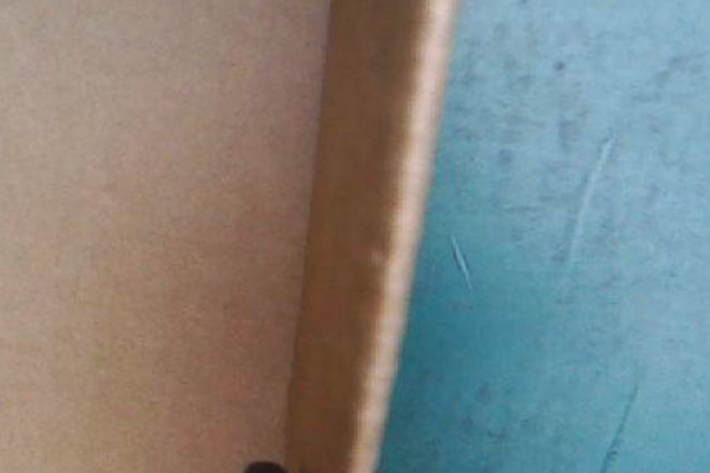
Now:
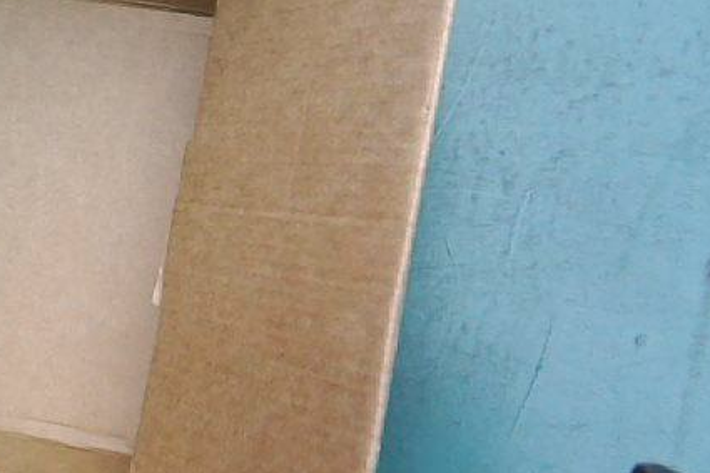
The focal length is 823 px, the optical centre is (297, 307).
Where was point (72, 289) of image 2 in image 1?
out of view
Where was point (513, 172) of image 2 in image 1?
[580, 106]
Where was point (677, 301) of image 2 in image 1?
out of view
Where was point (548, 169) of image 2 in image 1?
[648, 97]
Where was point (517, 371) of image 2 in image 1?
[573, 461]
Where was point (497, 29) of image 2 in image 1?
out of view
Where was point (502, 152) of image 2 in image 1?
[559, 66]
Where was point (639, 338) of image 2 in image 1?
out of view
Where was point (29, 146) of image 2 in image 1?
out of view
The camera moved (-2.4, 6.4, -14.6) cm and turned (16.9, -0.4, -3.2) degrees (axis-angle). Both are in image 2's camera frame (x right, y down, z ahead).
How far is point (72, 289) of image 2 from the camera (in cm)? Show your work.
Match in image 1: out of view, so can't triangulate
Depth ≈ 33.1 cm
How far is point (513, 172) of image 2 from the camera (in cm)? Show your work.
Match in image 1: (580, 106)
Lens distortion: small
Corrected for the turn = (580, 106) rotated by (-16.9, 0.4, 3.2) degrees = (583, 368)
Disparity in y = 368 − 172 = 196 px
Pixels from centre = 368 − 307 = 61 px
Depth = (focal length × move down − pixels from centre × move ahead) / disparity = (823 × 6.4 − 61 × (-14.6)) / 196 = (5267.2 − (-890.6)) / 196 = 6157.8 / 196 = 31.4 cm
